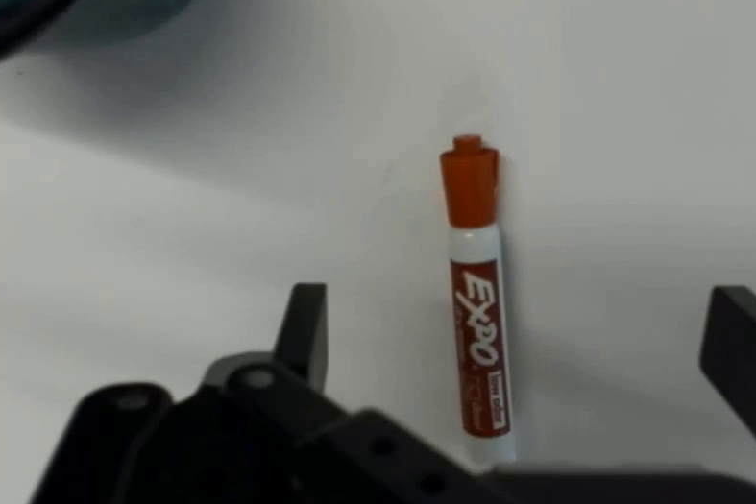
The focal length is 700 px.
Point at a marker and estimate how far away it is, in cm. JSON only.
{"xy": [472, 159], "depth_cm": 21.7}
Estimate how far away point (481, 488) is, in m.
0.084
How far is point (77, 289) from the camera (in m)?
0.252
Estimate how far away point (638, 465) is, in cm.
26.0
